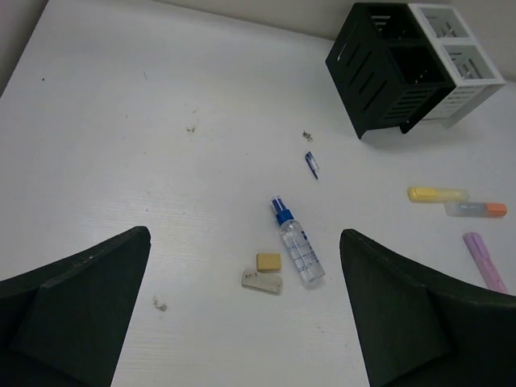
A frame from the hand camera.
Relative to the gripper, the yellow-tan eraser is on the right.
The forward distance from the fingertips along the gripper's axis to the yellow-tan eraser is 12.7 centimeters.
